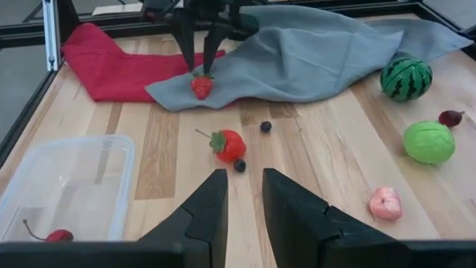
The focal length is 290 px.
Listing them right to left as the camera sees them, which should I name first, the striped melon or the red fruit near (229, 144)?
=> the striped melon
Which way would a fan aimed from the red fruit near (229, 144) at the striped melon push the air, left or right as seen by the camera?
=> right
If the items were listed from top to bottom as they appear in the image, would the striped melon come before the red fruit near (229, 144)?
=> yes
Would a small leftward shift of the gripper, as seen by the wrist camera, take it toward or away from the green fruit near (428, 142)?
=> away from
